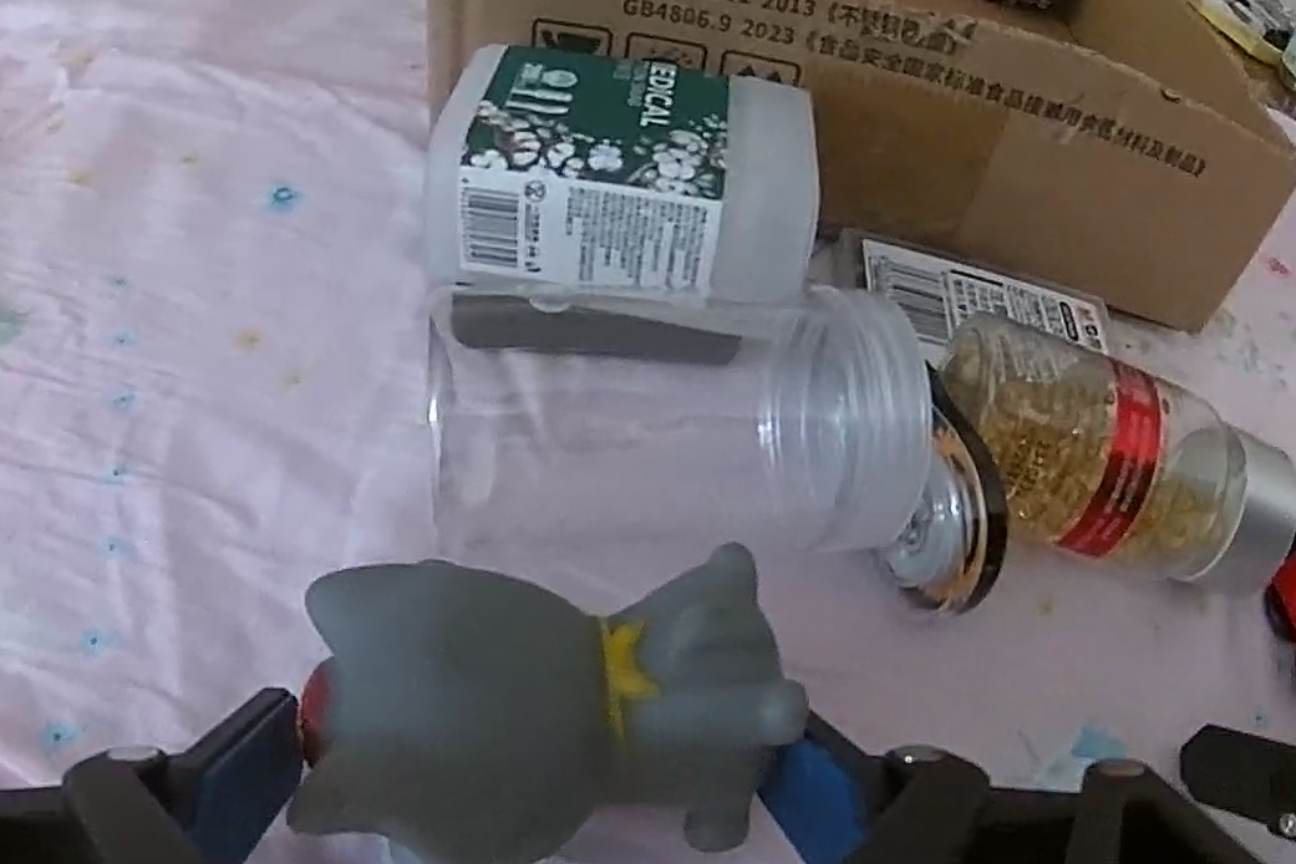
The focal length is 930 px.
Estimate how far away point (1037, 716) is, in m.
0.171
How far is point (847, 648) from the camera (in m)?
0.178
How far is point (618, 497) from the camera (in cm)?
16.3
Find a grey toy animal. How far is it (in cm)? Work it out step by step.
Position in the image: (472, 715)
Endpoints: (304, 733), (806, 705)
Span in the image = √((806 - 304)² + (733 - 705)²) = 503 px
True span ≈ 7.2 cm
Distance from the camera = focal length × true span / span in the image = 930 × 7.2 / 503 = 13.3 cm
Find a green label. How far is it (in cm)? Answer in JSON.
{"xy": [645, 125], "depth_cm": 18.7}
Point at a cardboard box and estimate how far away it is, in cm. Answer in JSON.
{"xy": [1101, 152], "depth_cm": 19.9}
